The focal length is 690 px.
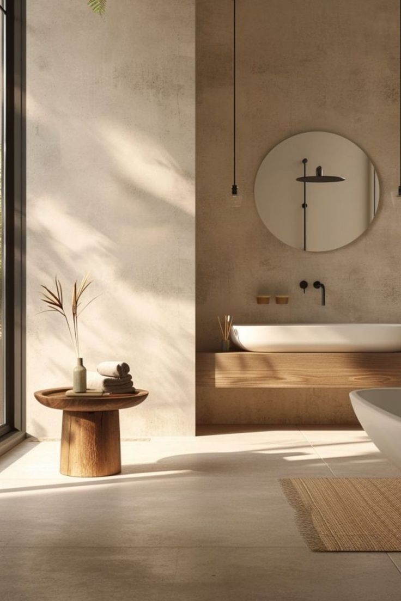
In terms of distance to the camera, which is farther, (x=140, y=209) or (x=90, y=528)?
(x=140, y=209)

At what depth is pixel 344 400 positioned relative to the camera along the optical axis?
5.09m

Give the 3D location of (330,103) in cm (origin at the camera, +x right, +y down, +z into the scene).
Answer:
(97, -148, 516)

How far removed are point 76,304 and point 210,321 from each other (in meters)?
1.64

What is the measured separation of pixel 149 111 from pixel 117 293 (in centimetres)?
119

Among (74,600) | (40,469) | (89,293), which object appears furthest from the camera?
(89,293)

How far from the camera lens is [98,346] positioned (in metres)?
4.41

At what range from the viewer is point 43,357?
4402mm

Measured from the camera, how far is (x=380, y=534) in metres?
2.50

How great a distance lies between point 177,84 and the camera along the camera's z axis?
4.46m

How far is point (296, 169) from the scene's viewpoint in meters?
5.12

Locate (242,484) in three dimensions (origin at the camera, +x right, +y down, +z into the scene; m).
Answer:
(0.20, 0.87, 3.25)

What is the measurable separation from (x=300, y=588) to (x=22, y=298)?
9.58 ft

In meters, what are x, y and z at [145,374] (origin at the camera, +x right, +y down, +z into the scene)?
(-0.35, 0.48, 4.44)

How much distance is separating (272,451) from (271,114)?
2.54 metres

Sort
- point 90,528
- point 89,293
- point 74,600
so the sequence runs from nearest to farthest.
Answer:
point 74,600, point 90,528, point 89,293

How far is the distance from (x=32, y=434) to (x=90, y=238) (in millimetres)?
1314

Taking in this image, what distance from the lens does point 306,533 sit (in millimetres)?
2514

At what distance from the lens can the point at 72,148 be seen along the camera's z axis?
443 cm

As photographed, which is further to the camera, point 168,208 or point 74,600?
point 168,208

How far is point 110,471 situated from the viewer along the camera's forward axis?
11.3 ft

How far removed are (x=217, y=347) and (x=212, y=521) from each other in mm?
2473

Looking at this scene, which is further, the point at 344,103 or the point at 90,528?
the point at 344,103
